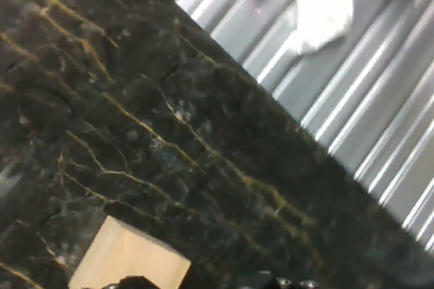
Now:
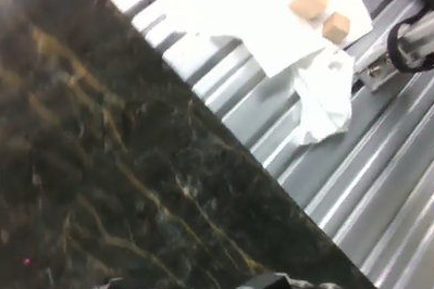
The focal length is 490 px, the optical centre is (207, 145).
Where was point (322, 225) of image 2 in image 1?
[320, 133]
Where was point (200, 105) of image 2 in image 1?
[187, 22]
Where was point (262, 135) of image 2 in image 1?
[258, 44]
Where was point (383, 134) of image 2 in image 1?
[386, 29]
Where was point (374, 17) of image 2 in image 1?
out of view
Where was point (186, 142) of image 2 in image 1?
[175, 65]
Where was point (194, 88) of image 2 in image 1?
[180, 0]
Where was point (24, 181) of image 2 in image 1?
[12, 124]
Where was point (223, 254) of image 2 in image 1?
[219, 174]
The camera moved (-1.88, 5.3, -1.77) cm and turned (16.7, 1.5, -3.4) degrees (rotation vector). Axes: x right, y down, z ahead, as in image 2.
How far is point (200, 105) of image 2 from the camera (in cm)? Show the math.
Same point in image 1: (187, 22)
Lens distortion: small
Without the rotation = (187, 22) rotated by (-16.7, -1.5, 3.4) degrees = (178, 166)
Disparity in y = 166 - 105 = 61 px
Pixels from centre = 166 - 145 = 21 px
Depth = (focal length * move down - pixels from centre * move ahead) / disparity = (490 * 5.3 - 21 * (-1.77)) / 61 = (2597 - (-37.17)) / 61 = 2634.17 / 61 = 43.2 cm
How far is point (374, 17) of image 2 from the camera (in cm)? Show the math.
Same point in image 1: out of view, so can't triangulate
Depth by eye: about 54.8 cm
